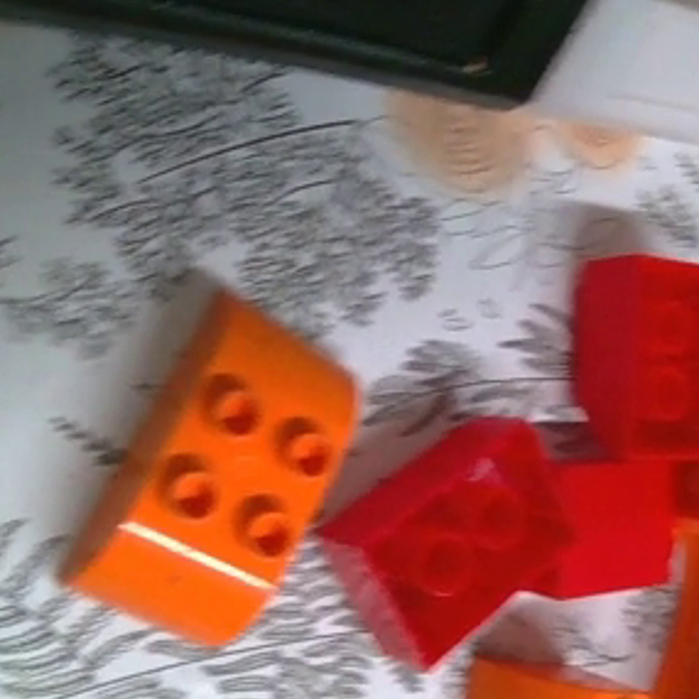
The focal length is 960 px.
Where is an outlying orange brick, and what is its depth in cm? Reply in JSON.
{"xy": [209, 469], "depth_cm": 16.8}
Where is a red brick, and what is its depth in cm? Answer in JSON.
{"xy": [454, 533], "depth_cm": 19.7}
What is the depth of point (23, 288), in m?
0.168
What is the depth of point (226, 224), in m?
0.189
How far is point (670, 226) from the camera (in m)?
0.259
